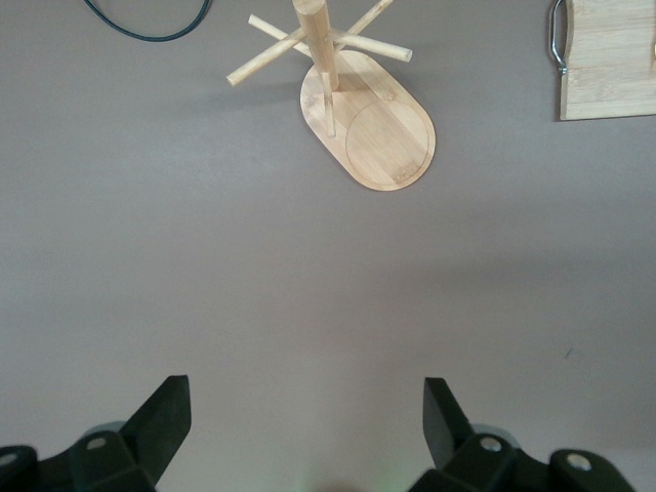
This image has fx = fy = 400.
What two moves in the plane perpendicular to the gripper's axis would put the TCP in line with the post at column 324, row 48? right 0.4 cm / up 23.2 cm
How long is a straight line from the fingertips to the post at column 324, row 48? 32.3 cm
